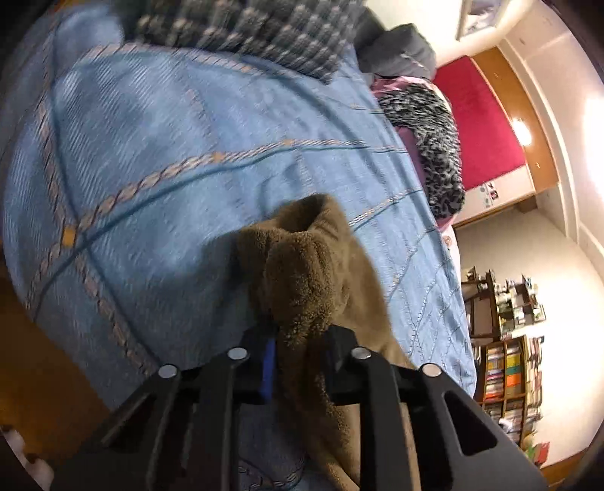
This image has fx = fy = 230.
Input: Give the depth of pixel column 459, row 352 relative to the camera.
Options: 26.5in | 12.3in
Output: 26.5in
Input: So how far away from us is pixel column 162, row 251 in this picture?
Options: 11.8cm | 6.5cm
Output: 11.8cm
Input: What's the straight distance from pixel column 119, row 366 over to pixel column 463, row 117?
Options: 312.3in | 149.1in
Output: 149.1in
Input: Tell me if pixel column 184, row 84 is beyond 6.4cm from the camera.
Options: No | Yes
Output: Yes
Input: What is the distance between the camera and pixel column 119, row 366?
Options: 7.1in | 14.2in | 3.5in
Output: 3.5in
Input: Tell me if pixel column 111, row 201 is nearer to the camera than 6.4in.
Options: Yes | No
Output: Yes
